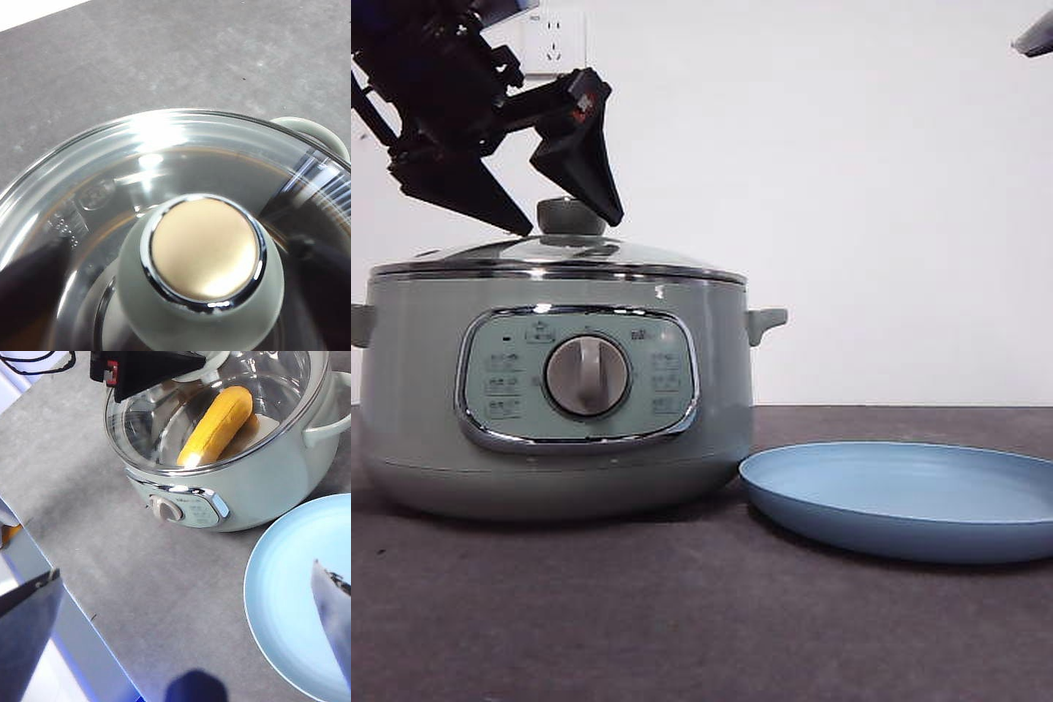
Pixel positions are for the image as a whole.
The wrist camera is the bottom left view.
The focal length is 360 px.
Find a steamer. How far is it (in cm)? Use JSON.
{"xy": [249, 482], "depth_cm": 33.3}
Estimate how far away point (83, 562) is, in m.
0.492
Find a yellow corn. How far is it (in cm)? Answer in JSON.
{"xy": [218, 425], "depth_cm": 40.9}
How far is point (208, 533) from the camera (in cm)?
44.1
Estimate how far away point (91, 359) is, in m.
0.324
